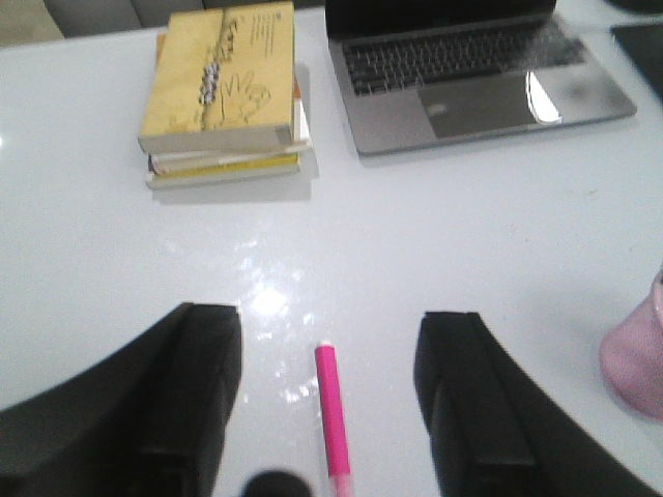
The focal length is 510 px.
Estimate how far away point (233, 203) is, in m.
0.500
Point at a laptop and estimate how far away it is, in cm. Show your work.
Location: (433, 71)
Endpoints: (338, 78), (583, 45)
Size in pixels = √((583 - 338)² + (78 - 45)²) = 247 px
True size ≈ 29.2 cm
Depth = focal length × true size / size in pixels = 510 × 29.2 / 247 = 60.3 cm
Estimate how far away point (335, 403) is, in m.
0.371
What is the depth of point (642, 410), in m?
0.365
